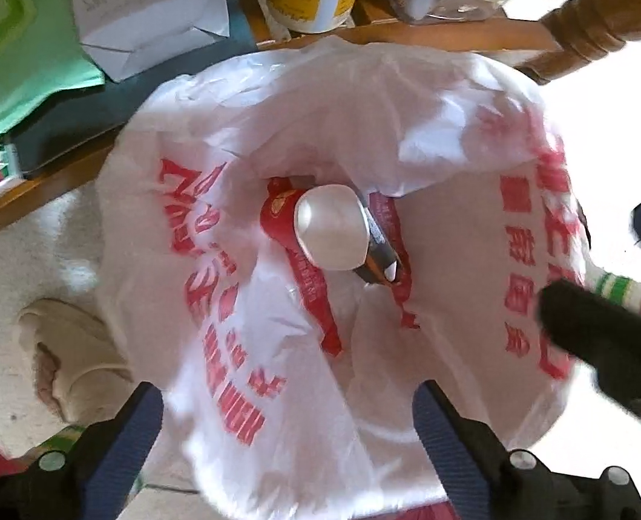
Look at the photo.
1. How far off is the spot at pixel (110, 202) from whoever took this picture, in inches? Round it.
5
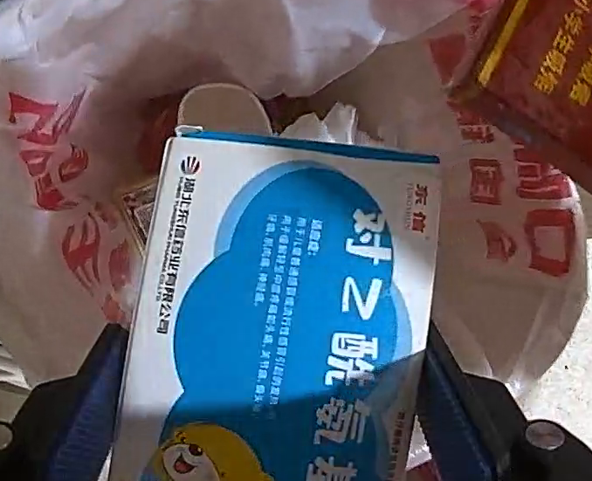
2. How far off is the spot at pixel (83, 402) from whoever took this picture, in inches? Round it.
3
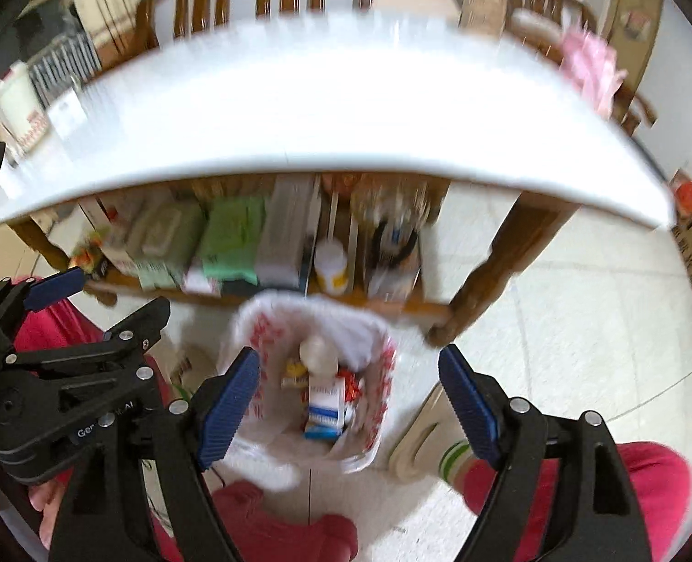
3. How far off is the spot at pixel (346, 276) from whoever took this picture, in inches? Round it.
17
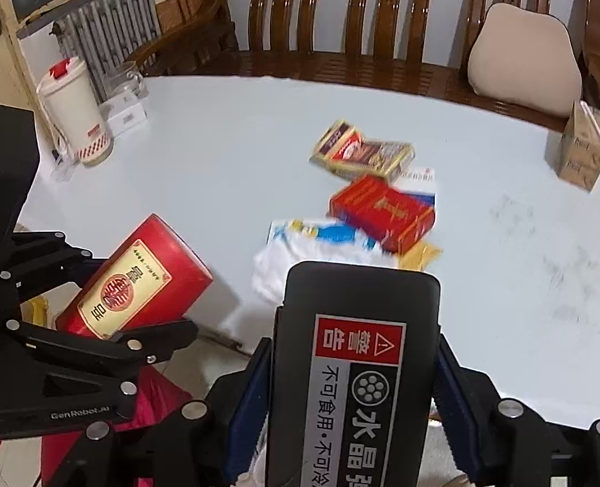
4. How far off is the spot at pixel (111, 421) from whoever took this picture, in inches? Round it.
4
